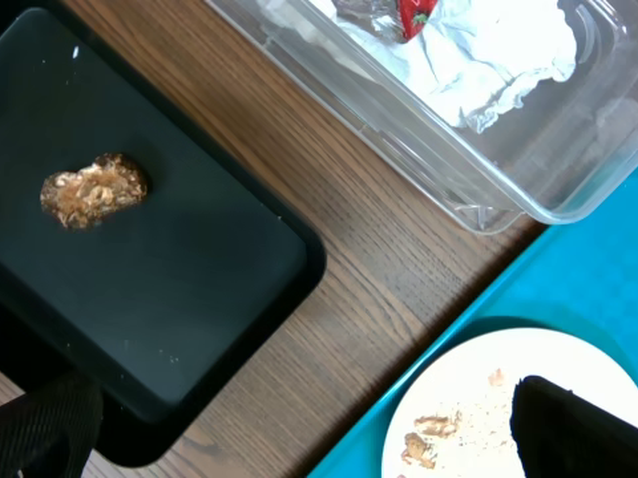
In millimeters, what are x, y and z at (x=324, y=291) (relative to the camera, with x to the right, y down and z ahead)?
(4, 37, 302)

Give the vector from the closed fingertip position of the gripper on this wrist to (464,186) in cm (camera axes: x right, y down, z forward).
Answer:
(9.3, -6.6, 17.3)

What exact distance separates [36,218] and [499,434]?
0.353m

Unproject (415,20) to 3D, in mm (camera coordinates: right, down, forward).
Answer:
(55, -125, 248)

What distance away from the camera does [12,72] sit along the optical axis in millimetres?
283

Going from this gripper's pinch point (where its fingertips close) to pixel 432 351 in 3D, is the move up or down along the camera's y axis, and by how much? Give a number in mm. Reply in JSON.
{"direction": "down", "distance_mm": 43}

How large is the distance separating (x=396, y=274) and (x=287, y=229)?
0.271 feet

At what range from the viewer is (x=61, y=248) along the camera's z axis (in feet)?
0.948

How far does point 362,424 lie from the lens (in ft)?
0.969

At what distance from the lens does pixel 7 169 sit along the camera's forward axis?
0.285m

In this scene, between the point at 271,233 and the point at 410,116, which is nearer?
the point at 410,116

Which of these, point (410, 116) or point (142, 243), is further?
point (142, 243)

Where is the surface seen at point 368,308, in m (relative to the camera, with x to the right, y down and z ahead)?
(0.035, 0.049, 0.304)

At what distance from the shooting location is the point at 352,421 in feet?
1.003

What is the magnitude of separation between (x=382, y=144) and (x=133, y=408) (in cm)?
25.1

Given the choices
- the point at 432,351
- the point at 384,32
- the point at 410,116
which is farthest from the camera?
the point at 432,351

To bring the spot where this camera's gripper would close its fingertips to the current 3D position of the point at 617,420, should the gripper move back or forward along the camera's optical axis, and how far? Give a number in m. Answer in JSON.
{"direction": "back", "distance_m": 0.023}

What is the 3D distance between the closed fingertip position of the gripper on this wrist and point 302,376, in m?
0.217

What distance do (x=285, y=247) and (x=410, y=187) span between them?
3.80 inches

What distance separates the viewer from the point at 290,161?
0.298 metres

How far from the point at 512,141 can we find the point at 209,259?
0.225 metres

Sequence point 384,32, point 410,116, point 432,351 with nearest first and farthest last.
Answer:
point 410,116, point 384,32, point 432,351

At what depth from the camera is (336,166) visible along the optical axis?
300mm

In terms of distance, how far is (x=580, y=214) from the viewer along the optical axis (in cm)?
19.9

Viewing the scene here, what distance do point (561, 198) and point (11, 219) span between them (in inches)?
13.18

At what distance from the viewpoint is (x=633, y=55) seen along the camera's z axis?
30.3cm
